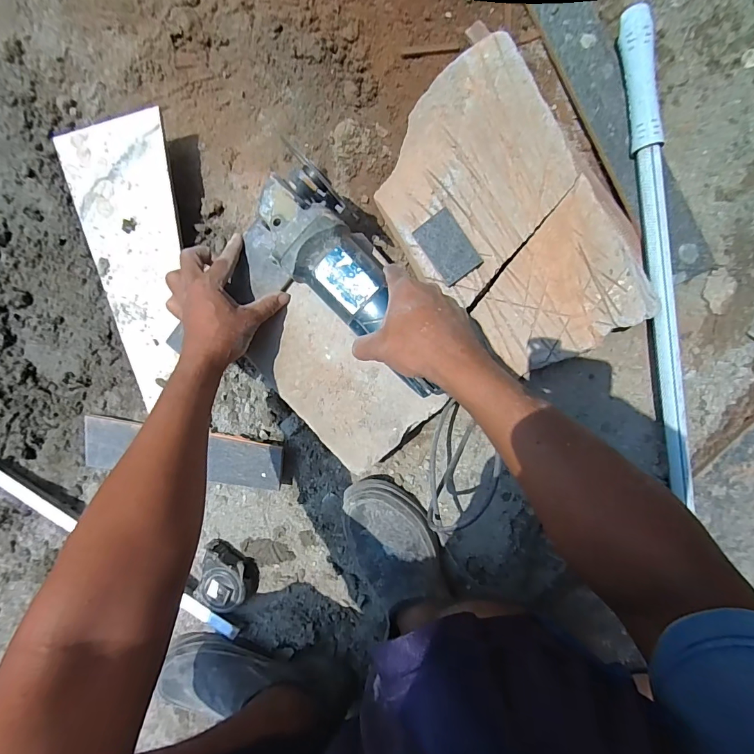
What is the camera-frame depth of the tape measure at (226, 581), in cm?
56.0
